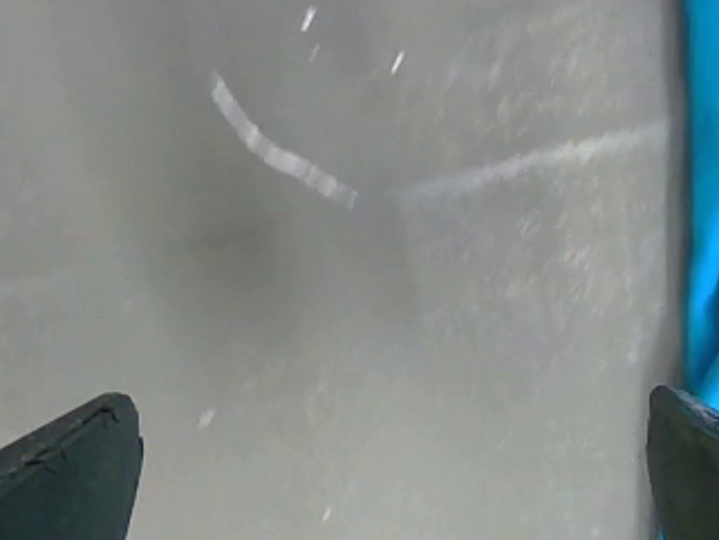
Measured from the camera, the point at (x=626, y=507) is 233mm away.
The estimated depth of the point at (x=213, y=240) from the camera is 195mm.
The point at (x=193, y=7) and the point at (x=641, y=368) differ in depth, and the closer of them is the point at (x=193, y=7).
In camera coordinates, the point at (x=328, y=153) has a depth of 194mm.
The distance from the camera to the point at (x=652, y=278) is 216mm.
